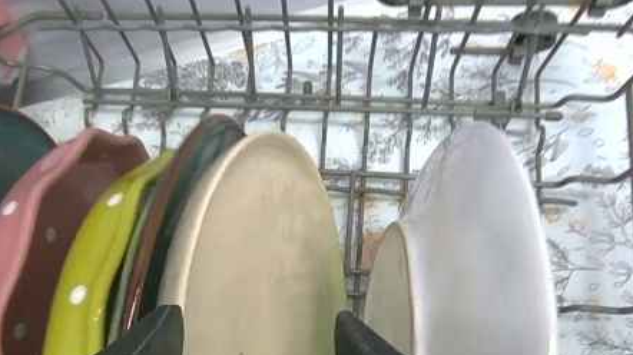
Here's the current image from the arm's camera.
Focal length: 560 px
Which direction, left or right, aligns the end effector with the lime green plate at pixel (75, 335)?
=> left
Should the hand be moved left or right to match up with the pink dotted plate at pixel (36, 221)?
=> left
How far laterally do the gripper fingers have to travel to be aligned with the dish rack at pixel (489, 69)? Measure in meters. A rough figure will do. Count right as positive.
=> 0.16
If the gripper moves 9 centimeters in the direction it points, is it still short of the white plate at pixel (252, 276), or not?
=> No
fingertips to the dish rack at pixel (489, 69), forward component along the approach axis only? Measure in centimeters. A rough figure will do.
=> 28
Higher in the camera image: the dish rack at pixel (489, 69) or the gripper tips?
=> The dish rack at pixel (489, 69)
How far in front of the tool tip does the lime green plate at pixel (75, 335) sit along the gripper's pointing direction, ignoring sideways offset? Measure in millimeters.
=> 16
